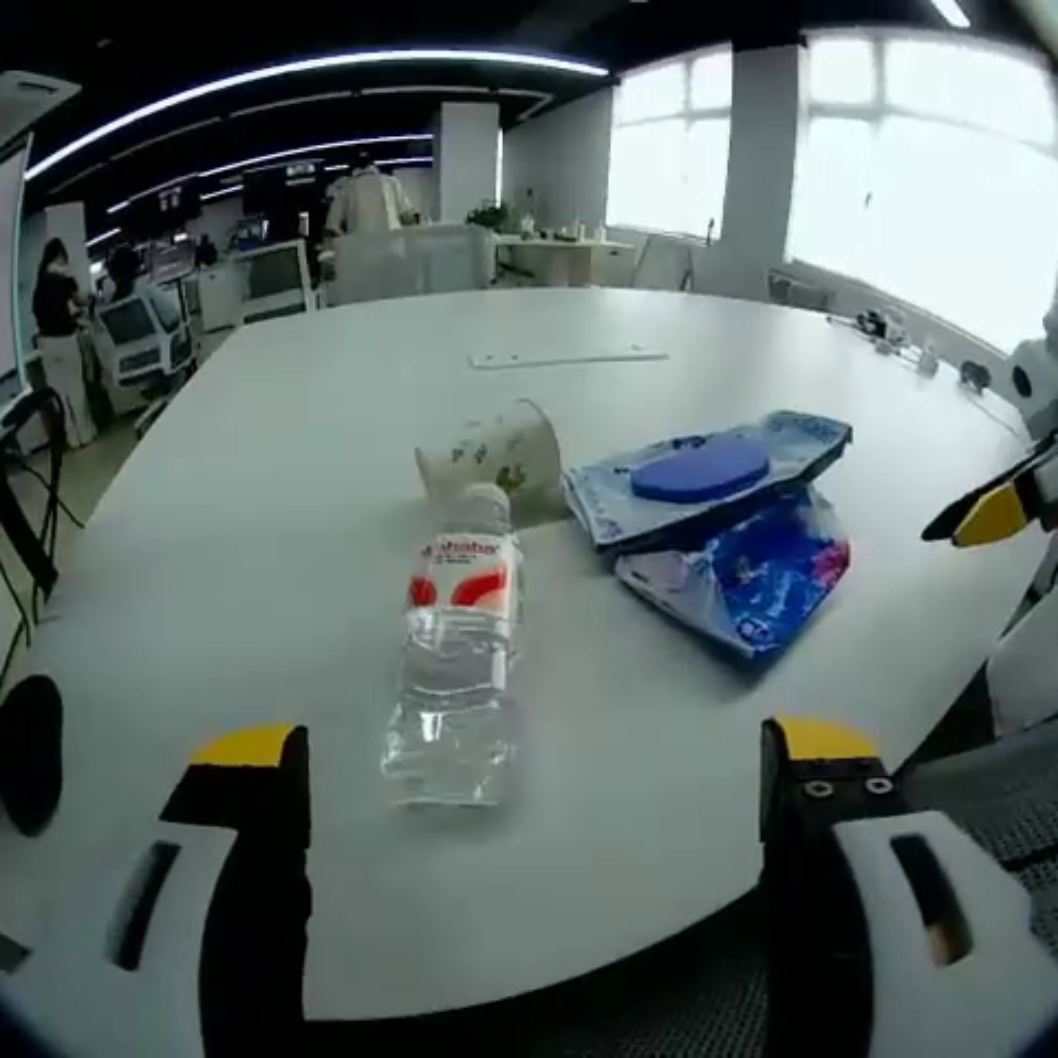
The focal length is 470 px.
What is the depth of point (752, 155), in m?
2.129
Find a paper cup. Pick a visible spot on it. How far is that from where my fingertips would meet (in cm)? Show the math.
Where the fingertips would meet: at (525, 704), depth ≈ 12.4 cm
Paper cup: at (508, 450), depth ≈ 29.1 cm
Ahead = object depth − fingertip depth = 29.1 − 12.4 = 16.7 cm
Right of the fingertips ≈ -1.4 cm
Down from the fingertips ≈ -9.7 cm
Straight-line distance = √(ahead² + right² + down²) = √(16.7² + (-1.4)² + (-9.7)²) = 19.4 cm
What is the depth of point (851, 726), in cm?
18.8
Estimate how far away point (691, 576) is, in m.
0.223
